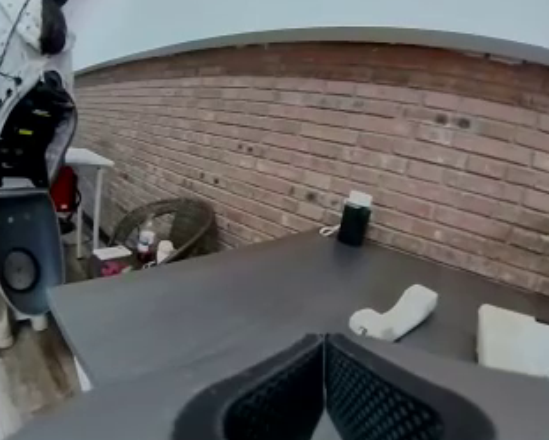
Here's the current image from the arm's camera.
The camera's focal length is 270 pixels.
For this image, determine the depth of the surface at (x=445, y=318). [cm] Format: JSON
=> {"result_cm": 40.1}
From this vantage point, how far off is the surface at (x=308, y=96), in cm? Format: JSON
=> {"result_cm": 94.8}
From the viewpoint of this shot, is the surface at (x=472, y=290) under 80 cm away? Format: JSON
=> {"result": true}
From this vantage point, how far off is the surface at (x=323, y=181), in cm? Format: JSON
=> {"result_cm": 93.7}
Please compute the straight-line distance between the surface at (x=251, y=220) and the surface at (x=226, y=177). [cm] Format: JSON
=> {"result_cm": 24.0}
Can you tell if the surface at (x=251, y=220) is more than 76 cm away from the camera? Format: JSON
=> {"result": true}
